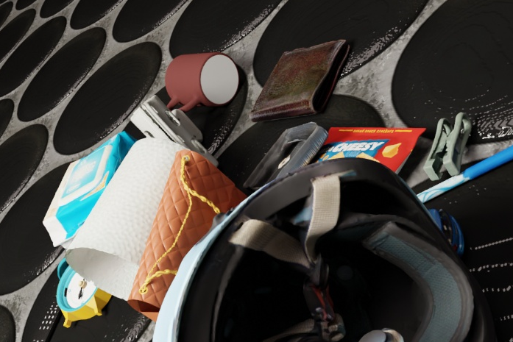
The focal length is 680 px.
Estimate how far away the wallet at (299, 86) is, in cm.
84.6
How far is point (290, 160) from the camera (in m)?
0.73
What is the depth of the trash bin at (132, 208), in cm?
78.4
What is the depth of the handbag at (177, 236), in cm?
70.6
